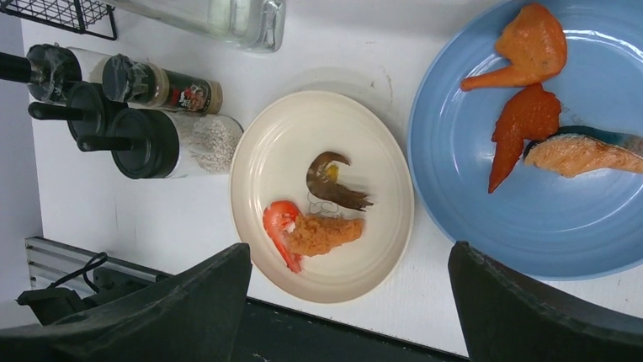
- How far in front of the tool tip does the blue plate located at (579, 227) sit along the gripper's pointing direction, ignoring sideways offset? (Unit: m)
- 0.074 metres
